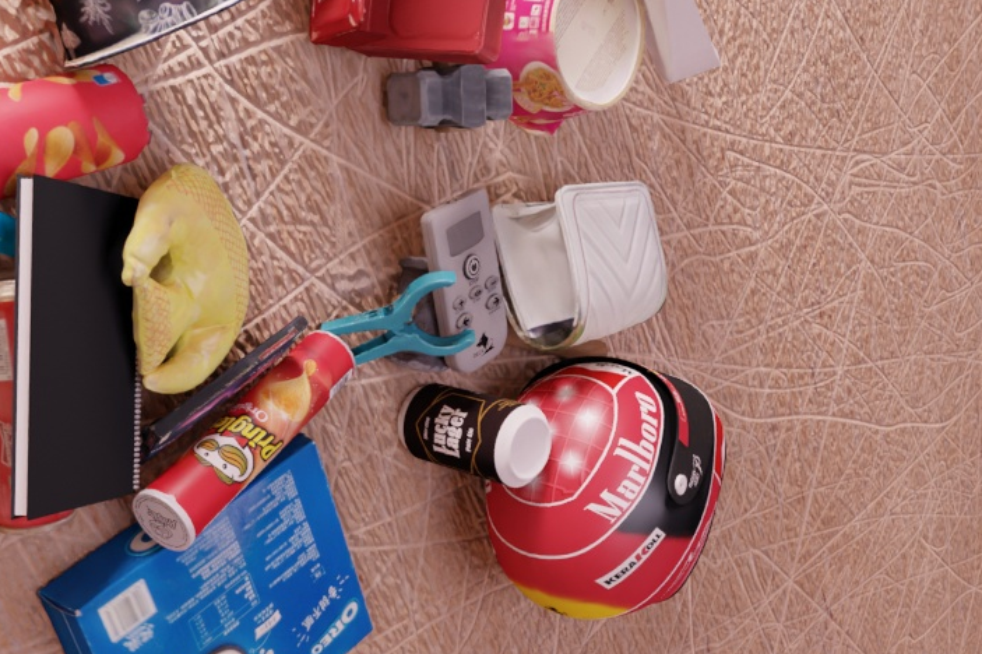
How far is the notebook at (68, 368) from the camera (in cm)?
83.4
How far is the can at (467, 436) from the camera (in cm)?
112.0
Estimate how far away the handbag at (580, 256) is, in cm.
119.0
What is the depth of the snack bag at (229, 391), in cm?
95.6
